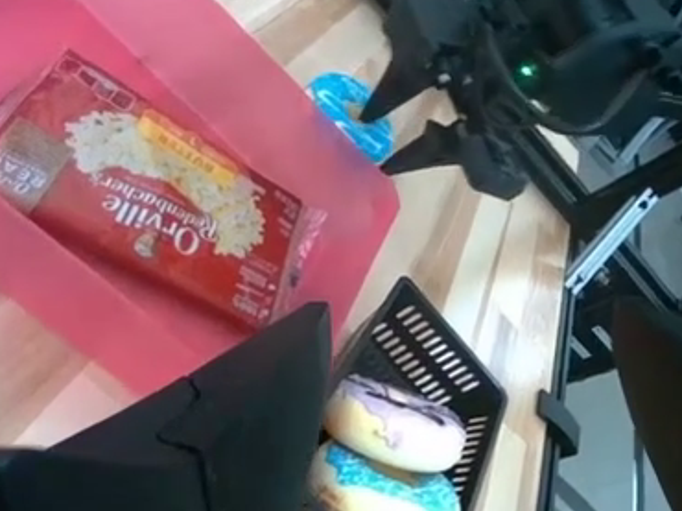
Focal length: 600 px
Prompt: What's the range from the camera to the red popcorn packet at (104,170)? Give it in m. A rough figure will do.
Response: The red popcorn packet at (104,170) sits about 0.30 metres away.

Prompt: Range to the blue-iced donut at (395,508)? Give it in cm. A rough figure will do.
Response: 28 centimetres, roughly.

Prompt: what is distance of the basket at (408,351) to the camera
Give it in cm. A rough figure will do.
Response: It's about 39 centimetres away.

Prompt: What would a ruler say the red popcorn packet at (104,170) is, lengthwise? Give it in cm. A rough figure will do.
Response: It's 17 centimetres long.

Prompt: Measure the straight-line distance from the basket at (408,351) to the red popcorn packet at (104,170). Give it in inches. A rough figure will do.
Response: That's roughly 8 inches.

